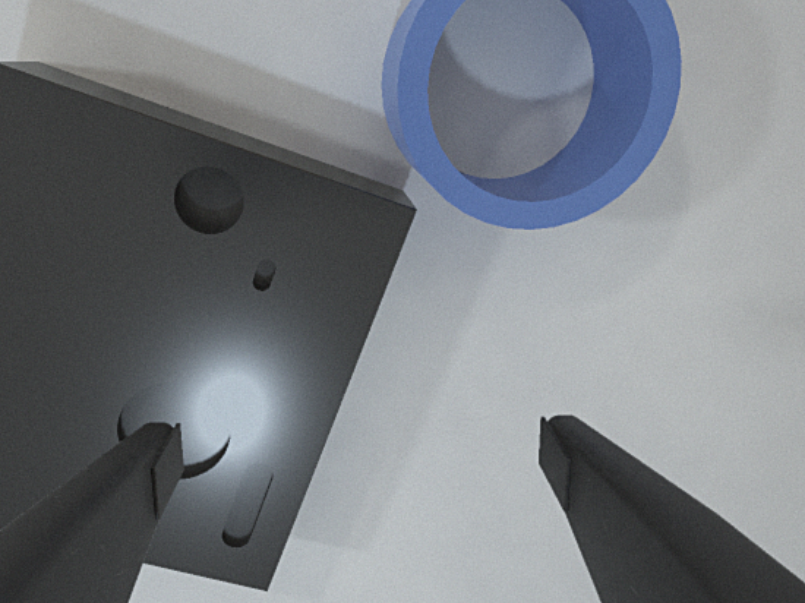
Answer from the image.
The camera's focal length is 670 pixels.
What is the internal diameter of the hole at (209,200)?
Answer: 24 mm
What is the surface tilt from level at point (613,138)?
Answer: 90°
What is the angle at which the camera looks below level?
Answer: 68°
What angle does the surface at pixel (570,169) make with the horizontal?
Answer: 90°
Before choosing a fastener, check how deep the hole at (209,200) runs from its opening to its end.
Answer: 10 mm
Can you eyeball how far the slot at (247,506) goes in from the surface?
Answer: 4 mm
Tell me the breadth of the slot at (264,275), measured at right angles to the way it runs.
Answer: 7 mm
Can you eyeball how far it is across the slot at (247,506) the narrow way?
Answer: 12 mm
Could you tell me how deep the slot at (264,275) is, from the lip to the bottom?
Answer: 6 mm
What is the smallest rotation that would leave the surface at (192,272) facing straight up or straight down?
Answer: 0°
